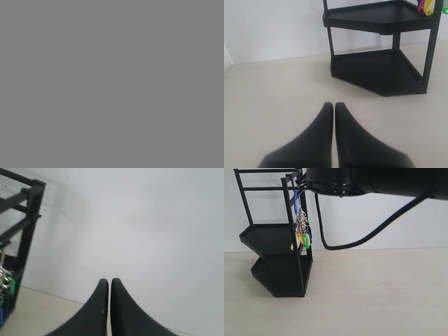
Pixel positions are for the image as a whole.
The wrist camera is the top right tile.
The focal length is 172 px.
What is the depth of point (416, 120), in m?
0.355
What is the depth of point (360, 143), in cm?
6.7
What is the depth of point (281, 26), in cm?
64.4
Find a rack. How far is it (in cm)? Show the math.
Position in the image: (378, 69)
Endpoints: (330, 48), (434, 48)
Span in the image = 434 - 330 = 104 px
Physical span ≈ 29.3 cm
Depth = focal length × physical span / span in the image = 172 × 29.3 / 104 = 48.5 cm
